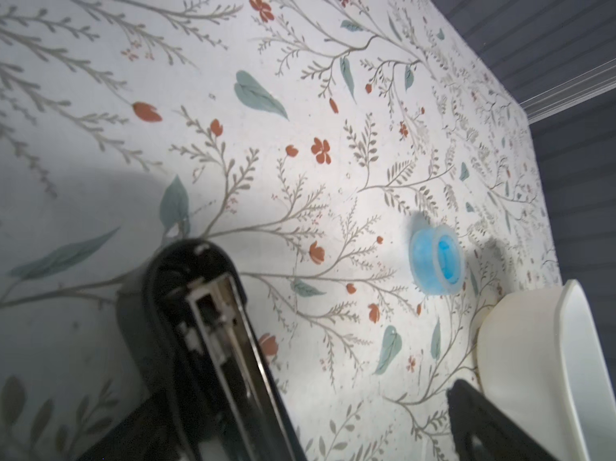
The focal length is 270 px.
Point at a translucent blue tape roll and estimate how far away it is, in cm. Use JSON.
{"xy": [439, 262], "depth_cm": 19.6}
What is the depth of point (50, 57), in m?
0.092
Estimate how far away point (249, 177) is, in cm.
13.3
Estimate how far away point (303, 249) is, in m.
0.146
